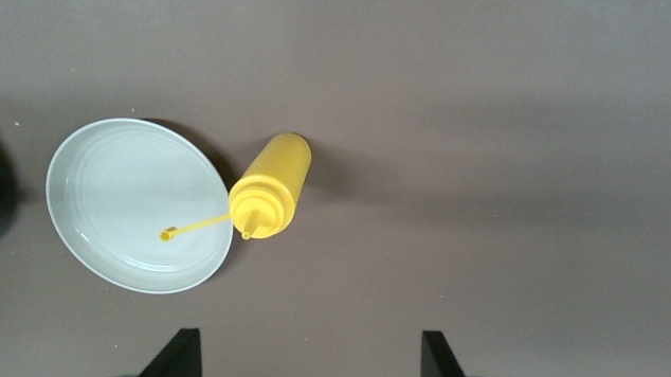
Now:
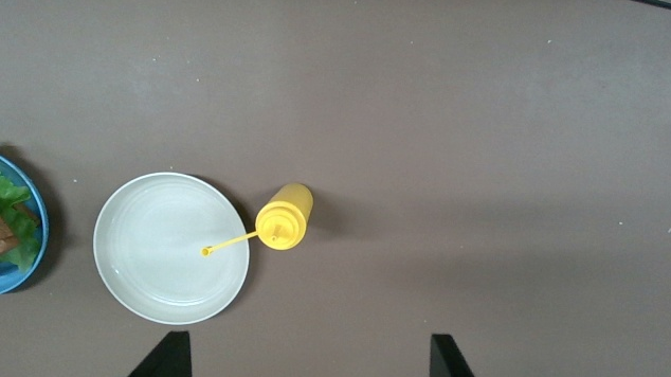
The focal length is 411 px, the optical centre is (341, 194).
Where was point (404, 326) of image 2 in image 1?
[416, 300]
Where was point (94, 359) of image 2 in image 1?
[71, 320]
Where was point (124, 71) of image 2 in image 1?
out of view
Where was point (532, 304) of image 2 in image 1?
[569, 282]
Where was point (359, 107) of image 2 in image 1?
[373, 34]
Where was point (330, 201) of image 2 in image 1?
[333, 156]
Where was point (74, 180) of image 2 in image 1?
[16, 122]
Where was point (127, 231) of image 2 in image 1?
[88, 186]
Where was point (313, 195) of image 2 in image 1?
[312, 148]
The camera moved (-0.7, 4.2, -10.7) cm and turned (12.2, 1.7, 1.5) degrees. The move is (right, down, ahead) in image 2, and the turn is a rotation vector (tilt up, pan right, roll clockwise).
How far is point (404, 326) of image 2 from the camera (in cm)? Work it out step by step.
Same point in image 1: (416, 300)
Lens distortion: small
With the camera's turn undone = (416, 300) rotated by (-12.2, -1.7, -1.5) degrees = (413, 397)
Shift in y = 397 − 326 = 71 px
Pixels from centre = 397 − 194 = 203 px
Depth = (focal length × move down − pixels from centre × move ahead) / shift = (411 × 4.2 − 203 × (-10.7)) / 71 = (1726.2 − (-2172.1)) / 71 = 3898.3 / 71 = 54.9 cm
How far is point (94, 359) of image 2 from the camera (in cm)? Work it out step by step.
Same point in image 1: (71, 320)
Lens distortion: small
With the camera's turn undone = (71, 320) rotated by (-12.2, -1.7, -1.5) degrees = (30, 437)
Shift in y = 437 − 359 = 78 px
Pixels from centre = 437 − 194 = 243 px
Depth = (focal length × move down − pixels from centre × move ahead) / shift = (411 × 4.2 − 243 × (-10.7)) / 78 = (1726.2 − (-2600.1)) / 78 = 4326.3 / 78 = 55.5 cm
